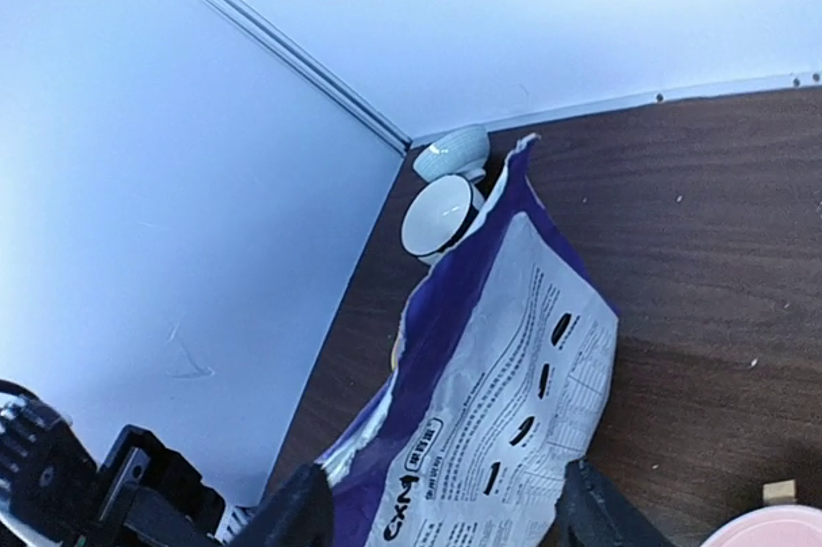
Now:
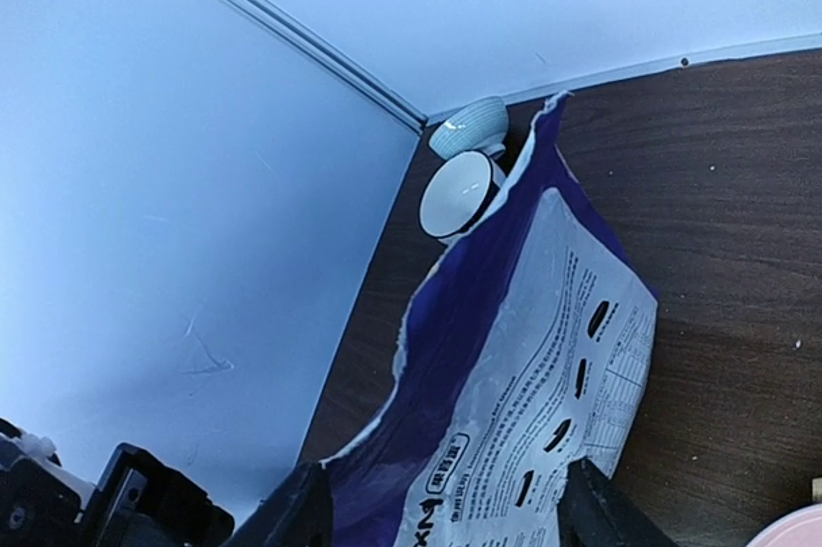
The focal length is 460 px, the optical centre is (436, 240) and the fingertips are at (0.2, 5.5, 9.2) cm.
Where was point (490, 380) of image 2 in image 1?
[462, 374]
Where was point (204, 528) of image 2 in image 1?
[199, 508]
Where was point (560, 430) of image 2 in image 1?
[524, 426]
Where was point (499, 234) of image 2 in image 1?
[475, 251]
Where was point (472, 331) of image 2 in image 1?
[450, 330]
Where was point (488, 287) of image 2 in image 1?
[465, 295]
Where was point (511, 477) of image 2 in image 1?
[480, 465]
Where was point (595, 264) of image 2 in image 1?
[559, 280]
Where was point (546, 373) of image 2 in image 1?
[512, 372]
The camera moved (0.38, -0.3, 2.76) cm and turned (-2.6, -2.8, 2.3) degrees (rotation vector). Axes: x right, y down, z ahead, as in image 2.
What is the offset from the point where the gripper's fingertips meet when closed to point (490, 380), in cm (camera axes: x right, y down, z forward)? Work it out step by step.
In image 1: (462, 374)
Lens distortion: small
With the camera's turn undone = (462, 374) rotated by (2.6, 2.8, -2.3) degrees = (489, 351)
Parallax in y = 351 − 380 = -29 px
Pixels from centre = 351 − 240 = 111 px
Depth = (focal length × move down − pixels from centre × move ahead) ÷ parallax = (460 × (-0.3) − 111 × 2.76) ÷ (-29) = (-138 − 306.36) ÷ (-29) = -444.36 ÷ (-29) = 15.3 cm
Right of the camera = (x − centre x) × depth ÷ focal length = (490 − 436) × 15.3 ÷ 460 = 1.8 cm
Down from the camera = (y − centre y) × depth ÷ focal length = (380 − 240) × 15.3 ÷ 460 = 4.7 cm
From the fingertips = (right, down, depth) − fingertips = (1.8, 4.7, 15.3) − (0.2, 5.5, 9.2) = (1.6, -0.8, 6.1) cm
Between the fingers? no
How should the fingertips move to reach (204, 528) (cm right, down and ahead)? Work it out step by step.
In image 1: (199, 508)
Lens distortion: too large to triangulate
Depth by eye ≈ 15.5 cm
Right of the camera ≈ -10.1 cm
Down from the camera ≈ 12.6 cm
From the fingertips = (right, down, depth) − fingertips = (-10.1, 12.6, 15.5) − (0.2, 5.5, 9.2) = (-10.3, 7.1, 6.3) cm
Between the fingers? no
